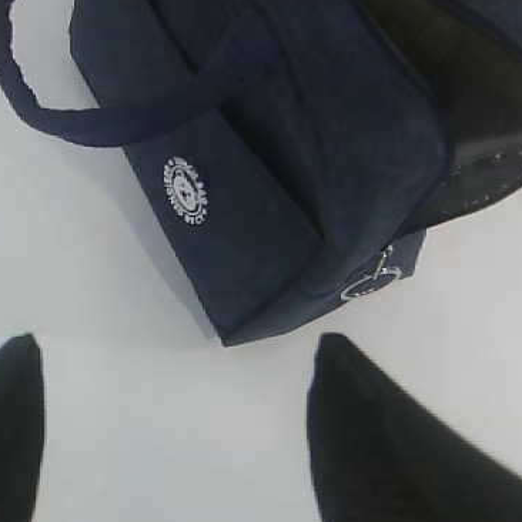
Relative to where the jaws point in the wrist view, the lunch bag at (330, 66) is 4 cm up.
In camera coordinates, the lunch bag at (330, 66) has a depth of 20 cm.
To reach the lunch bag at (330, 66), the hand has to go right.
